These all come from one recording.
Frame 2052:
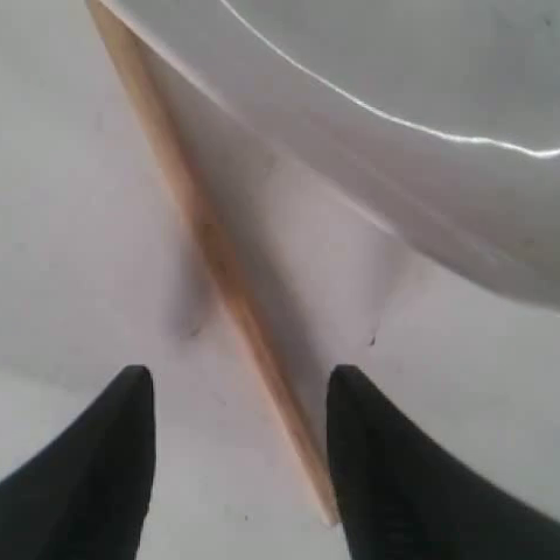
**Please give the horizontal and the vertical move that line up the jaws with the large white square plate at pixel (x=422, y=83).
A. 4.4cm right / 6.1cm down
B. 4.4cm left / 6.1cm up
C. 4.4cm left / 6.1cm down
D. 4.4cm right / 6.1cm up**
D

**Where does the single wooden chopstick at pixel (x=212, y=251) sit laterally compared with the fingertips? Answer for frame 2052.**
0.7cm left.

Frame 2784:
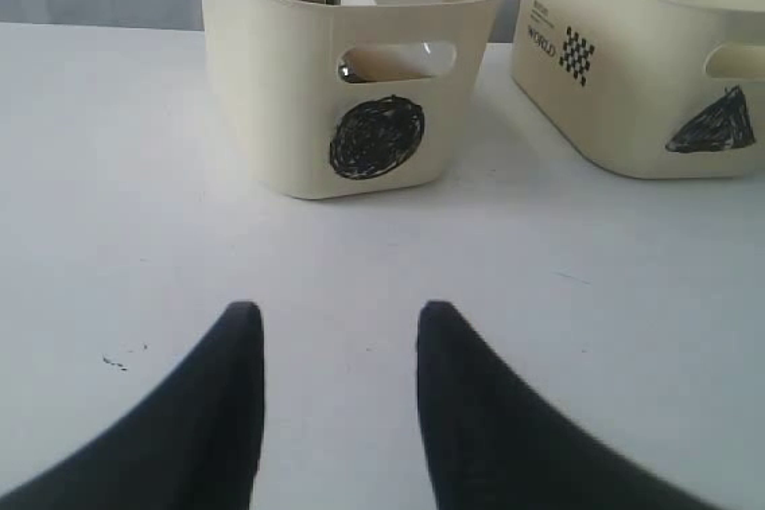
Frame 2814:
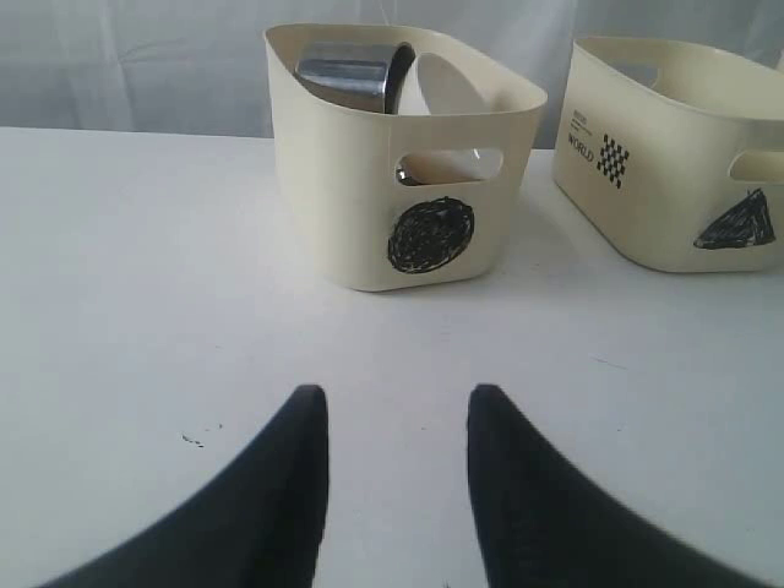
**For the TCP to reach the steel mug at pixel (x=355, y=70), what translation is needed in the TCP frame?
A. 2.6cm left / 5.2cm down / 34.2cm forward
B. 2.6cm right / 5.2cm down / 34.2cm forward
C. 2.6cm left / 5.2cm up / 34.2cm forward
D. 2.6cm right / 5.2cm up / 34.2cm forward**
C

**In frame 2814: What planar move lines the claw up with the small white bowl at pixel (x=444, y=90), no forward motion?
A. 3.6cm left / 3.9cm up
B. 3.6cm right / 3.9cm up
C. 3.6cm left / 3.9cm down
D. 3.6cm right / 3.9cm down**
B

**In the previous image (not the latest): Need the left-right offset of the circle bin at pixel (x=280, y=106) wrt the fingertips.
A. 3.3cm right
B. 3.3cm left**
B

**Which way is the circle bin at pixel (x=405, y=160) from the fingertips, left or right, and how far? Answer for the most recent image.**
0.8cm right.

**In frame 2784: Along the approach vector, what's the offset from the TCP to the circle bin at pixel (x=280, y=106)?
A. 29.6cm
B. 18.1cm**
A

